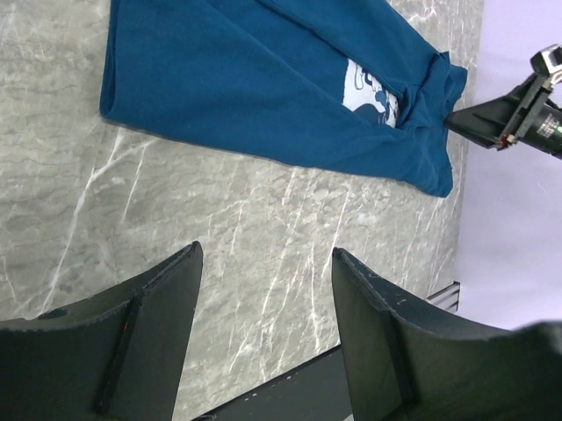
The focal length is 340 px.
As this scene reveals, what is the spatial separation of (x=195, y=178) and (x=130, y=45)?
0.346ft

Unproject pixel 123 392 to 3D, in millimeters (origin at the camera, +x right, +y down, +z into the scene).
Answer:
(-36, 41, 78)

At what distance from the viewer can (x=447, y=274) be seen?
29.57 inches

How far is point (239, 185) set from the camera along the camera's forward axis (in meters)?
0.317

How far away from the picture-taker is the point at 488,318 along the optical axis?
0.775m

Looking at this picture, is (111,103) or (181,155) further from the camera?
(181,155)

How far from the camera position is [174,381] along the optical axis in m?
0.114

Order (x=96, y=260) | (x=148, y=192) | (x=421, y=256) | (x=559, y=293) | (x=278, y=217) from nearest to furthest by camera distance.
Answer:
1. (x=96, y=260)
2. (x=148, y=192)
3. (x=278, y=217)
4. (x=421, y=256)
5. (x=559, y=293)

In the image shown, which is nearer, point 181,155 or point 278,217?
point 181,155

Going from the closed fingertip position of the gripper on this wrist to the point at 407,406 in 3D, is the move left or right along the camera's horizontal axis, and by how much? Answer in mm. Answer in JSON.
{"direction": "right", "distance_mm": 31}

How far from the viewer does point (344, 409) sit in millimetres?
493

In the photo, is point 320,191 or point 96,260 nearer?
point 96,260

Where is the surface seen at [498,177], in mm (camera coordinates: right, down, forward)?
(470, -76, 732)

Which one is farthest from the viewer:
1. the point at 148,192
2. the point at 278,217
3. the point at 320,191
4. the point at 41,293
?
the point at 320,191

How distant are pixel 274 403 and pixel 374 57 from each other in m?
0.433

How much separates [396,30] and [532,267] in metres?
0.574

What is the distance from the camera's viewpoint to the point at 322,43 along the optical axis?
14.50 inches

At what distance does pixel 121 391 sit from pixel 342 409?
492mm

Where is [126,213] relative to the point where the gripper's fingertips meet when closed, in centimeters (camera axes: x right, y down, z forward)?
(-10.5, -1.7, 9.8)

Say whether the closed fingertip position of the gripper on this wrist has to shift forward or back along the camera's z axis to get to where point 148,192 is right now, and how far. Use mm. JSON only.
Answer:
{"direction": "forward", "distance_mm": 108}

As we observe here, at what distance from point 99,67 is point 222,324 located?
23.3cm

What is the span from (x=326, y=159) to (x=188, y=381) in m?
0.263

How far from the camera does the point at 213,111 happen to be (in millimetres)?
282

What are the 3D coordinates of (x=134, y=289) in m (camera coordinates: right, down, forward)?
(-0.039, 0.021, 0.093)

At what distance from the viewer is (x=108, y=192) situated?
237 millimetres

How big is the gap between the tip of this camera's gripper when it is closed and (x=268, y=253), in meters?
0.205

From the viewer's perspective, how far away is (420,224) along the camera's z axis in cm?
61.4
